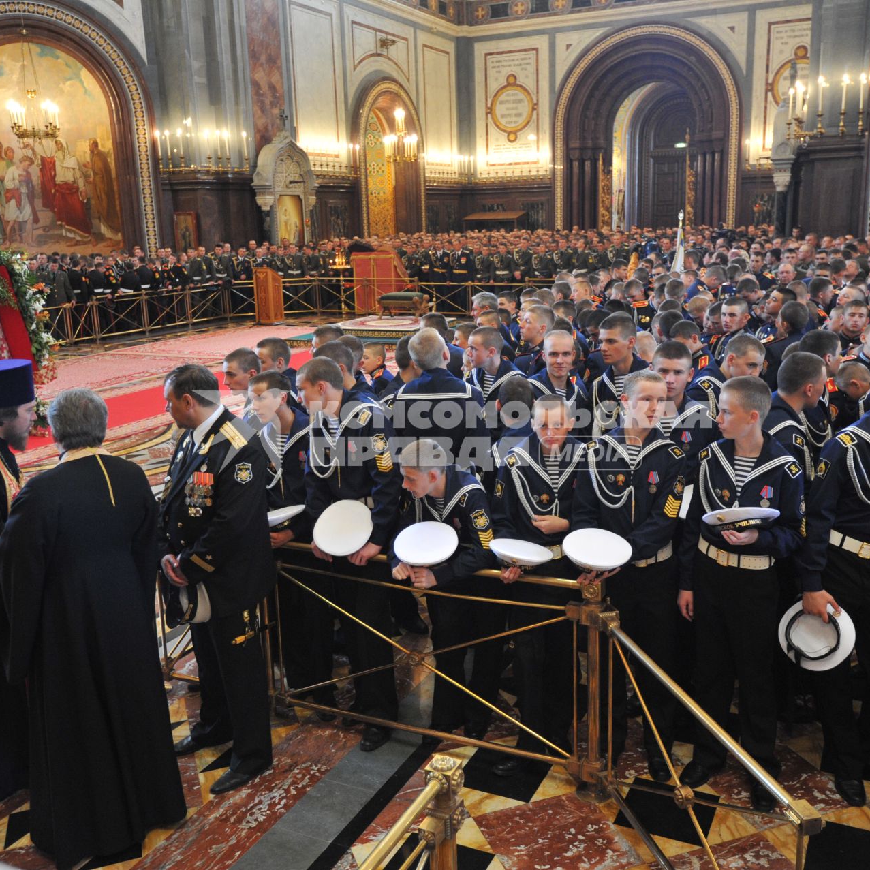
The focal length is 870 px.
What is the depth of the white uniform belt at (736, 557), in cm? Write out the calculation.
Endpoints: (697, 546), (772, 566)
True size ≈ 33.1 cm
Size in pixels = sqrt((772 - 697)^2 + (566 - 546)^2) = 78 px
Distance = focal length * true size / size in pixels = 870 * 33.1 / 78 = 369.2 cm
